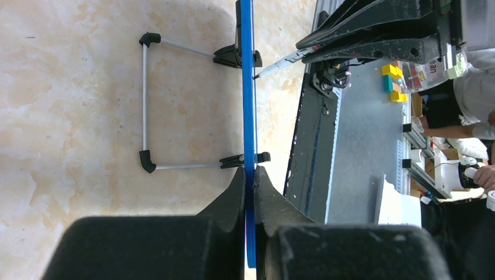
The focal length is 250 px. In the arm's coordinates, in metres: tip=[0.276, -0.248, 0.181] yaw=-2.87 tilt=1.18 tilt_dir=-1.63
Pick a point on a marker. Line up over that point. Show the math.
Marker: pixel (299, 53)
Spot straight below the gripper: (155, 180)
Error right in the picture ≈ 0.099 m
Error up in the picture ≈ 0.132 m
Picture right, in the arm's axes = (cos(yaw), sin(yaw)) = (cos(-2.87), sin(-2.87)) = (-0.963, -0.268)
Picture up, in the arm's axes = (-sin(yaw), cos(yaw)) = (0.268, -0.963)
Move = error right × picture right + error up × picture up = 0.099 × (-0.963, -0.268) + 0.132 × (0.268, -0.963) = (-0.060, -0.154) m
Target = tip + move = (0.276, -0.248) + (-0.060, -0.154) = (0.216, -0.402) m
Length of the move = √((-0.060)² + (-0.154)²) = 0.165 m
Lined up to begin with (within 0.02 m)? 0.165 ≥ 0.02, so no
